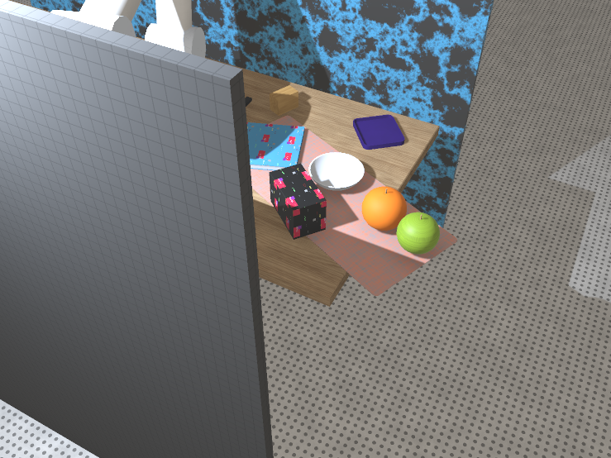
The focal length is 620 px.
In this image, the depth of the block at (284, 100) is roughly 4.6 feet.
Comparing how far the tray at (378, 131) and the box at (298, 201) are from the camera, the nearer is the box.
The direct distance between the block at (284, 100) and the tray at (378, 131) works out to 0.7 feet.
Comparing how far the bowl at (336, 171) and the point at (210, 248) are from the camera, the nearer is the point at (210, 248).
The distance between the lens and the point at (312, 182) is 3.8 feet.
